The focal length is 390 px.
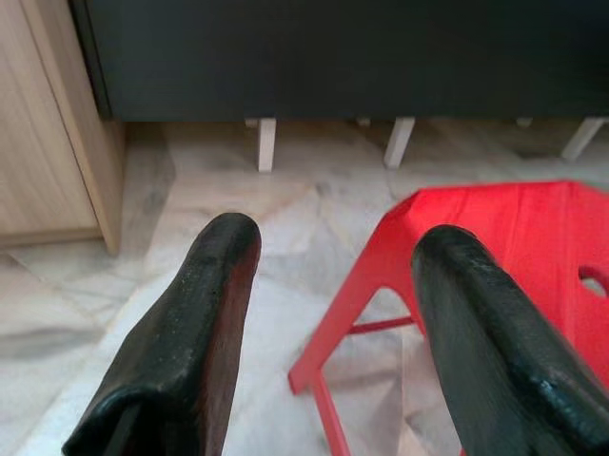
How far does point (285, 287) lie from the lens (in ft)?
2.668

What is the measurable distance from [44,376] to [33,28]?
514 millimetres

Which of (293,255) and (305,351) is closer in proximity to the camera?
(305,351)

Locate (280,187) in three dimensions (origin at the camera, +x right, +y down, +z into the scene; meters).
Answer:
(-0.075, -0.107, 1.041)

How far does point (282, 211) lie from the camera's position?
3.197 feet

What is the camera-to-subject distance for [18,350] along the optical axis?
637 mm

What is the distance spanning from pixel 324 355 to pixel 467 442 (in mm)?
471

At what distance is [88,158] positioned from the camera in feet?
2.100

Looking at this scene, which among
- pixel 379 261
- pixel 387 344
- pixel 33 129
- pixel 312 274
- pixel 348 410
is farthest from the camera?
pixel 312 274

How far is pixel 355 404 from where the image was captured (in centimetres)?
65.9

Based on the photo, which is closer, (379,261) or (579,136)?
(379,261)

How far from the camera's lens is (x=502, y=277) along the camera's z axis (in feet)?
0.247

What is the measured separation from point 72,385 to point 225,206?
1.591 feet

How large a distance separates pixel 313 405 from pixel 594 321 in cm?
48.0

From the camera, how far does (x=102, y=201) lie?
0.706 meters

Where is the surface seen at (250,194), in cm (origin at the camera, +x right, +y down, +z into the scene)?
(-14.8, -8.6, 100.1)

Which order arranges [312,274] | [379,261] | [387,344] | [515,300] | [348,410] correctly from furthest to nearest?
[312,274]
[387,344]
[348,410]
[379,261]
[515,300]

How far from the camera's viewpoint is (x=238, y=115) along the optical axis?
839 mm

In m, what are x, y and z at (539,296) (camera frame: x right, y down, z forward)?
(0.169, 0.051, 0.283)

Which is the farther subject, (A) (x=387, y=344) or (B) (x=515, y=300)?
(A) (x=387, y=344)

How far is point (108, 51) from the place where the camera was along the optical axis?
678 mm

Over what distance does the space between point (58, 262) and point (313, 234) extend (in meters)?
0.540

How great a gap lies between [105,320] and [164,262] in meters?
0.160
